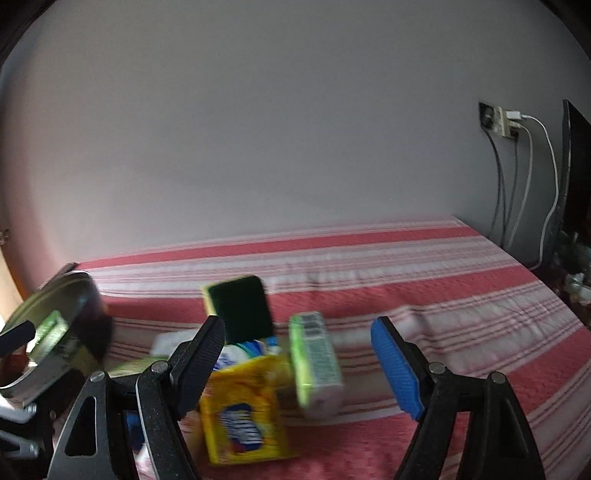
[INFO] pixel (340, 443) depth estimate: 11.2 cm
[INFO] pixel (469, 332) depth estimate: 17.7 cm
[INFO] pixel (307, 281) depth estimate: 30.1 cm
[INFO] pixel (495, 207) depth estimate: 46.3 cm
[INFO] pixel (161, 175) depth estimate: 41.9 cm
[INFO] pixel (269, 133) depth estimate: 40.3 cm
